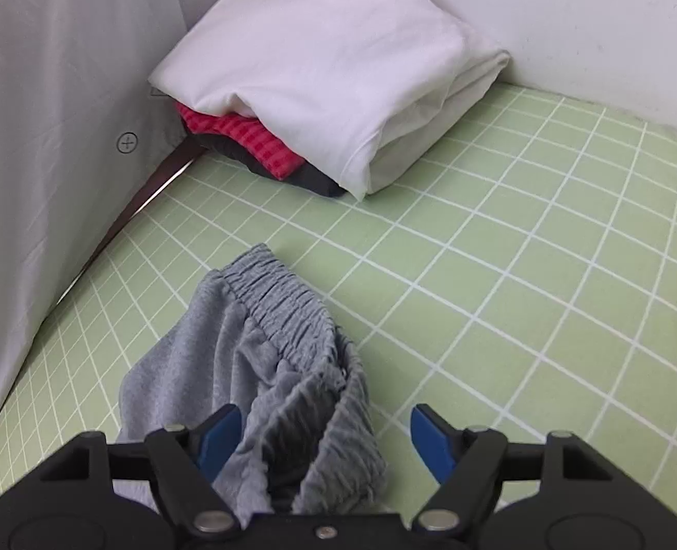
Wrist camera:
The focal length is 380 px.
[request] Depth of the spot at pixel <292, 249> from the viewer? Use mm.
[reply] 306 millimetres
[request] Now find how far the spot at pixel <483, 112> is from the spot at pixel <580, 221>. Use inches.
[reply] 6.7 inches
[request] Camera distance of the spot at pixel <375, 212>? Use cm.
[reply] 29.9 centimetres
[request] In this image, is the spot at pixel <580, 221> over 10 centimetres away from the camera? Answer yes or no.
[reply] yes
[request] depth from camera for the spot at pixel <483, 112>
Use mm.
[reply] 342 millimetres
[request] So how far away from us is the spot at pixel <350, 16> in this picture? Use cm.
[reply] 30.7 centimetres
